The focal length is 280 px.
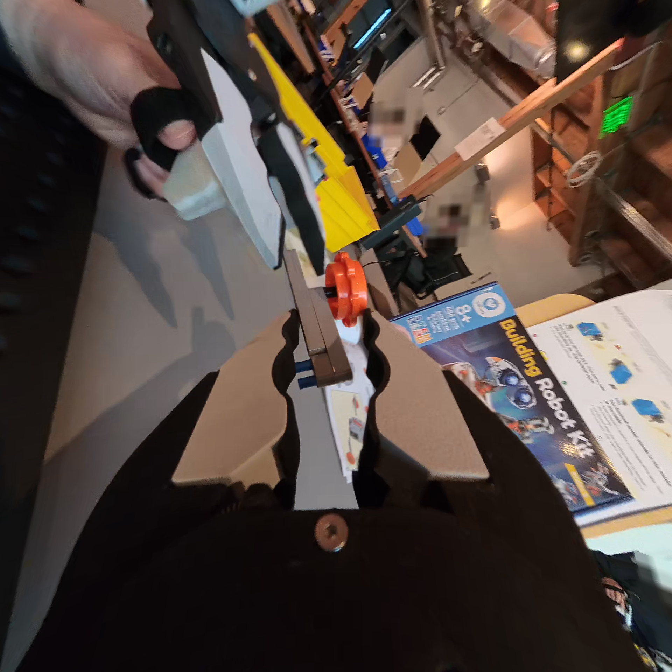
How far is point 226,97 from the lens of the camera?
0.133m

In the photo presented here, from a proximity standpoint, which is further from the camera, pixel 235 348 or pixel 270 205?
pixel 235 348

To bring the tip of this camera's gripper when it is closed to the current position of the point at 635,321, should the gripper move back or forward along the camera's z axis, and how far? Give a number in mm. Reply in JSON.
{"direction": "forward", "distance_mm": 299}

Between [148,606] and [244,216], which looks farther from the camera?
[244,216]

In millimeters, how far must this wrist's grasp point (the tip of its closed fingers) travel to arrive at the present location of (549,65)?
4939

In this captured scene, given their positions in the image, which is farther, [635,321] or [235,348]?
[635,321]

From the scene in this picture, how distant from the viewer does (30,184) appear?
15.8cm

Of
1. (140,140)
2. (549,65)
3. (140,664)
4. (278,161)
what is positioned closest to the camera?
(140,664)

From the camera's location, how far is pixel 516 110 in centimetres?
295.6

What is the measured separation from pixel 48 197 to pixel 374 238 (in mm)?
718

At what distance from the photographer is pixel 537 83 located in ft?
15.465

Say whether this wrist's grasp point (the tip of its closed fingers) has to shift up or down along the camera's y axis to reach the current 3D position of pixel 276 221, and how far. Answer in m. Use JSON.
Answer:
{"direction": "up", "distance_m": 0.043}

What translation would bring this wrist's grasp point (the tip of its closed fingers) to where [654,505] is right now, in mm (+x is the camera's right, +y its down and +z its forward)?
(424, 238, 221)

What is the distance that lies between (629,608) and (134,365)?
8.821ft

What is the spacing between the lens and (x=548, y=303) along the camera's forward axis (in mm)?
499

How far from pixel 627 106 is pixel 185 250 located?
4.777 m

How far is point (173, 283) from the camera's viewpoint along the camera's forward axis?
230mm

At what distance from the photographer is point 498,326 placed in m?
0.430

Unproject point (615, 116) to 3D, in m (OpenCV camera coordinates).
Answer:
(3.009, -2.364, 3.035)

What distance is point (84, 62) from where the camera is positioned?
0.145m

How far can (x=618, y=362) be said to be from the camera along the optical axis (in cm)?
43.7

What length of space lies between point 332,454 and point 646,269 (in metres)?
7.042

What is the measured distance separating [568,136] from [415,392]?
656.0 centimetres

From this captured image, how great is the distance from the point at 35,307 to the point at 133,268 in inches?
3.21

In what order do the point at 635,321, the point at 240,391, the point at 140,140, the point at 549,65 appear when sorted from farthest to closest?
the point at 549,65 > the point at 635,321 > the point at 140,140 > the point at 240,391

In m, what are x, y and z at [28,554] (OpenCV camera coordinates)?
(-0.123, 0.088, 0.113)

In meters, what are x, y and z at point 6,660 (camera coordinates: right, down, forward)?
(-0.116, 0.114, 0.099)
